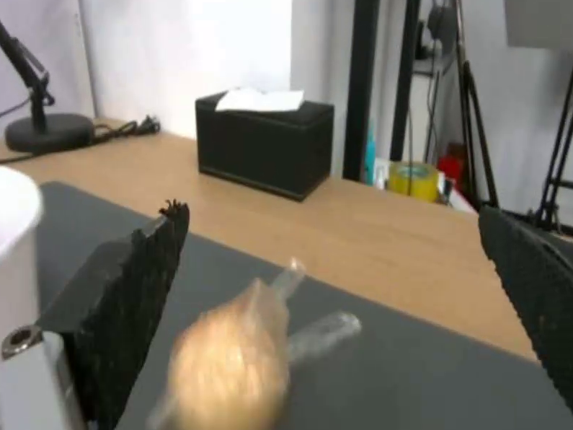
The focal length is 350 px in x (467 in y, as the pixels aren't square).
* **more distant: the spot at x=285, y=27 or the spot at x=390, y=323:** the spot at x=285, y=27
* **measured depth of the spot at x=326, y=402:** 10 inches
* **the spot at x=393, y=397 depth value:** 10 inches
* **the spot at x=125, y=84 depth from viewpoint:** 33 inches
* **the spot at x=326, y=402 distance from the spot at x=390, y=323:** 4 inches
